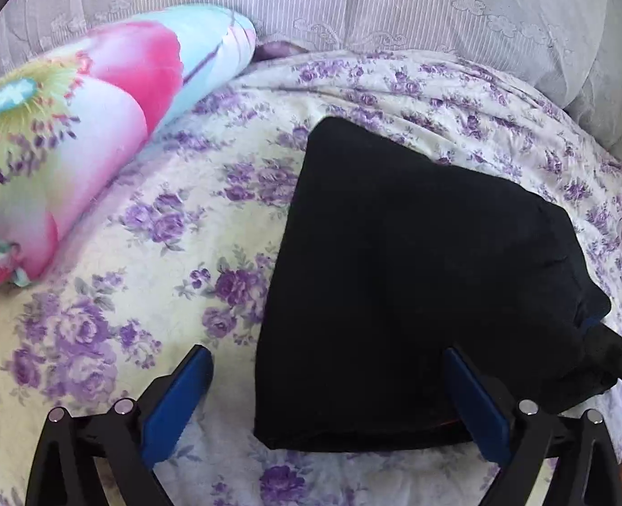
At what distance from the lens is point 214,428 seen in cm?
9.0

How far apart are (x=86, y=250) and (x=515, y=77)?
564 mm

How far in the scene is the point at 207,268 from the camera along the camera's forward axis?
0.468 feet

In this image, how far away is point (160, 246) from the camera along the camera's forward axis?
0.468ft

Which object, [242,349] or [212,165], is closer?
[242,349]

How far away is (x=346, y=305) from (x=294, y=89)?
0.978 feet

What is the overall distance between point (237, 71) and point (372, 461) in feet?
1.357

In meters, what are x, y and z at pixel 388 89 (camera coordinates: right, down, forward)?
(0.094, -0.205, 0.294)

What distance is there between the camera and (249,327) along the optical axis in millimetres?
126

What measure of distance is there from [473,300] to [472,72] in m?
0.385

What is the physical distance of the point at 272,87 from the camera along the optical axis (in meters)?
0.305

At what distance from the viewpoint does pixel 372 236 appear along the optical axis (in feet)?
0.443

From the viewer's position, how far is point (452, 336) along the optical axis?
106 millimetres

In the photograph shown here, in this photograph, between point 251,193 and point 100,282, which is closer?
point 100,282

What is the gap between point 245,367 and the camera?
0.368 ft

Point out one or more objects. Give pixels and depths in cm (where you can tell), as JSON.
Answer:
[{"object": "floral bedspread", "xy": [157, 263], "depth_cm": 13.5}, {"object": "black pants", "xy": [410, 290], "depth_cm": 11.8}, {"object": "rolled flower-print quilt", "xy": [71, 127]}]

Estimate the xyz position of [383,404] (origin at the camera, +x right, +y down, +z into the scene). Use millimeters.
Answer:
(27, 57, 91)

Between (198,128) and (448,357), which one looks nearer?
(448,357)
